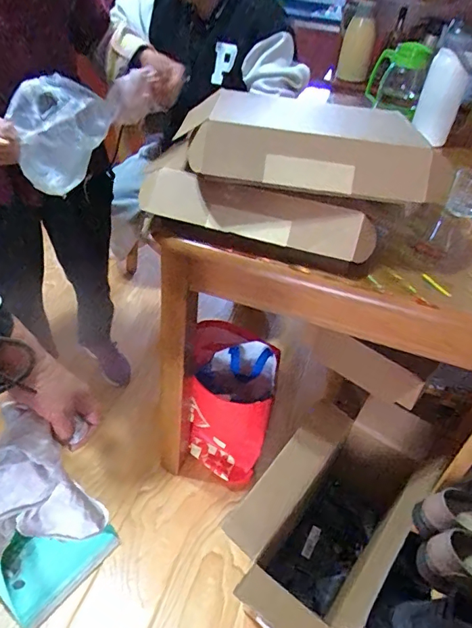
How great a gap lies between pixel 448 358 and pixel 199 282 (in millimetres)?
442

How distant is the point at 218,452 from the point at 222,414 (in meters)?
0.17

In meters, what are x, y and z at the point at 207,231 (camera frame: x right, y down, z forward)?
(-0.046, -0.135, 0.740)

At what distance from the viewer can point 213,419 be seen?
1.13m

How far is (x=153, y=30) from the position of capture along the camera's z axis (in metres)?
1.27

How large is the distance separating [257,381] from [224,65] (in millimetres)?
772

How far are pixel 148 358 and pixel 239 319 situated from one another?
0.39 m

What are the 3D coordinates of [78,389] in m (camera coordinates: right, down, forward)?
(-0.172, 0.082, 0.498)

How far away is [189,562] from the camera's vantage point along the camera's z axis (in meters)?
1.06

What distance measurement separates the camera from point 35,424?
20.04 inches

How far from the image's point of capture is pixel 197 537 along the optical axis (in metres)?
1.10

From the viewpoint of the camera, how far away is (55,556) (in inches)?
40.55

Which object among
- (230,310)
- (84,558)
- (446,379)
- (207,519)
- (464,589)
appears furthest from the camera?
(230,310)

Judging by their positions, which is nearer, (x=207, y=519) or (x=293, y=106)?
(x=293, y=106)

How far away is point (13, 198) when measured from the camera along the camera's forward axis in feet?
3.27

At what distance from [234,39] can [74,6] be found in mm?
345

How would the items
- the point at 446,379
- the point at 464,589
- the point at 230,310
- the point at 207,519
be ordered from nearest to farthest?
the point at 464,589, the point at 446,379, the point at 207,519, the point at 230,310

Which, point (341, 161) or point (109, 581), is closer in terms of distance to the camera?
point (341, 161)

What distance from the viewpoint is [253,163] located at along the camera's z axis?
674mm

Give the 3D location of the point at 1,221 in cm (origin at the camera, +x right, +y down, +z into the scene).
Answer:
(-51.4, -20.3, 99.8)

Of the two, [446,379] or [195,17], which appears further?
[195,17]

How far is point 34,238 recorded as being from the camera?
1037 mm

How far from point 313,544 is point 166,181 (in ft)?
2.78
